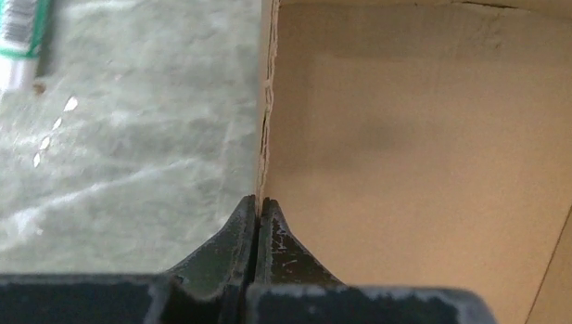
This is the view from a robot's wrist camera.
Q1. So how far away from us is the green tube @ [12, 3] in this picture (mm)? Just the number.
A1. 127

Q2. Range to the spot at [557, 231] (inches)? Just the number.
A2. 9.0

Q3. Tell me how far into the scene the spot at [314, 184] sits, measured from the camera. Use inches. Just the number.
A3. 7.4

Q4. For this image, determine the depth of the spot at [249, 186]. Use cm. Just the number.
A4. 18.8

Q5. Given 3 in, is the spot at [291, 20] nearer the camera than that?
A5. no

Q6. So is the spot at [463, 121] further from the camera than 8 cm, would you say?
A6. yes

